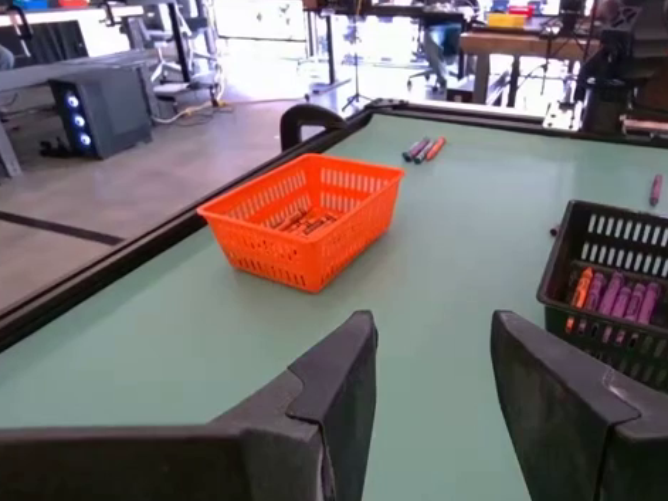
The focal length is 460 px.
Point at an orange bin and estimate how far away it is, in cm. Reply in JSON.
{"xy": [345, 186], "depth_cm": 47.1}
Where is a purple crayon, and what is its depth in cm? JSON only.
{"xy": [653, 290], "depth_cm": 36.6}
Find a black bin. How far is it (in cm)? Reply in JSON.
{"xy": [665, 250], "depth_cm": 37.5}
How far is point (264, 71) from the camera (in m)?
3.738
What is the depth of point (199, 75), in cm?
357.4
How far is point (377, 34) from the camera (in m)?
3.468
